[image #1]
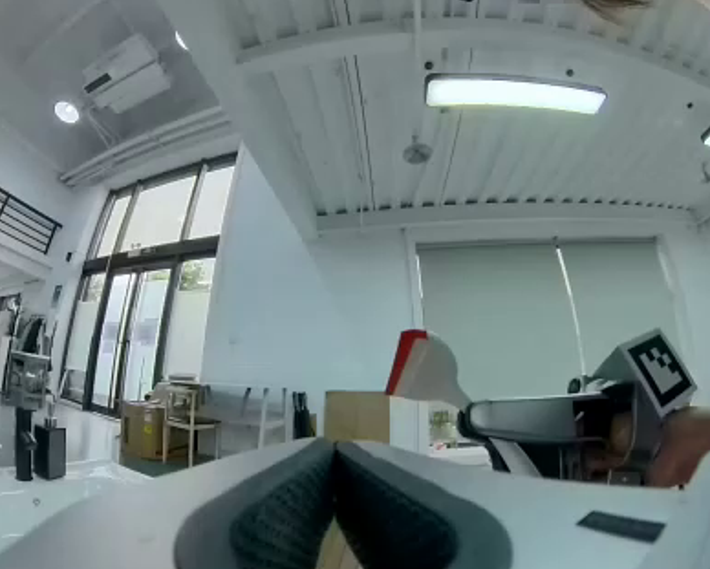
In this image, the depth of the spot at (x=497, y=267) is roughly 2.9 meters.
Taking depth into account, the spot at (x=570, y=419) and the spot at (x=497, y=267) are 3.1 meters apart.
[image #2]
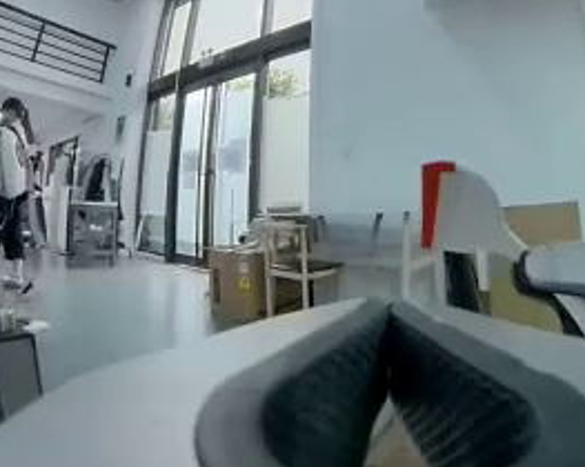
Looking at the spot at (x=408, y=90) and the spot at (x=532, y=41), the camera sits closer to the spot at (x=532, y=41).
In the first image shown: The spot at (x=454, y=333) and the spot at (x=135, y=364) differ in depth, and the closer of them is the spot at (x=454, y=333).
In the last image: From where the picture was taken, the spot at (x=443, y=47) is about 2.0 meters away.
